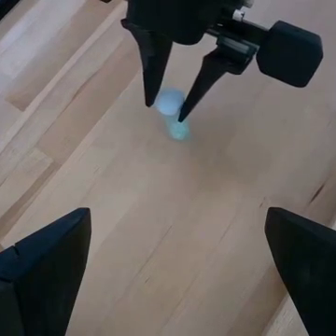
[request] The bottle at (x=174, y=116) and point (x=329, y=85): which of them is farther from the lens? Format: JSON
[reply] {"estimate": "point (x=329, y=85)"}
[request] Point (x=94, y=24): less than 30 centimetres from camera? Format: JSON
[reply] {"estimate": false}
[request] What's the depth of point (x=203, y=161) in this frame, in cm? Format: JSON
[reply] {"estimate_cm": 32.4}
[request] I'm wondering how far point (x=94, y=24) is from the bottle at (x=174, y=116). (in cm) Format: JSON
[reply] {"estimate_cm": 22.0}
